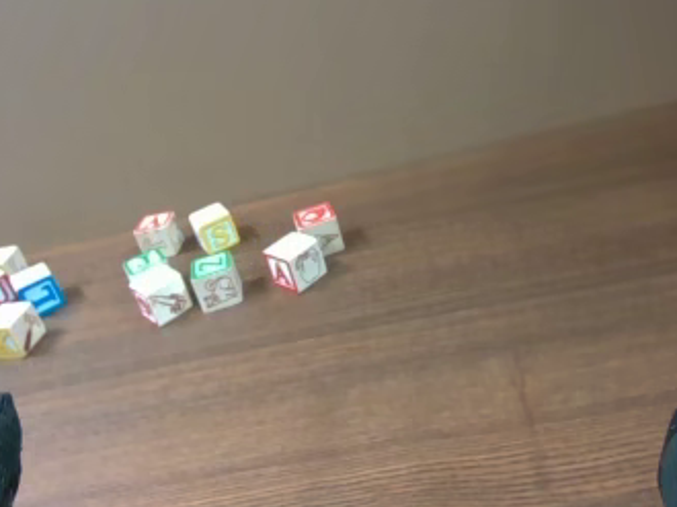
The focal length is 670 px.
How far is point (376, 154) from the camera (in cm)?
62.9
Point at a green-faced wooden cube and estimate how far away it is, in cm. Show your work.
Location: (216, 282)
Edge pixels: (208, 257), (224, 307)
Size in pixels = √((224 - 208)² + (307 - 257)²) = 52 px
Real size ≈ 3.8 cm
Depth = focal length × real size / size in pixels = 670 × 3.8 / 52 = 49.0 cm
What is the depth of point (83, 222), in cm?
65.2
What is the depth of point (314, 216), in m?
0.51
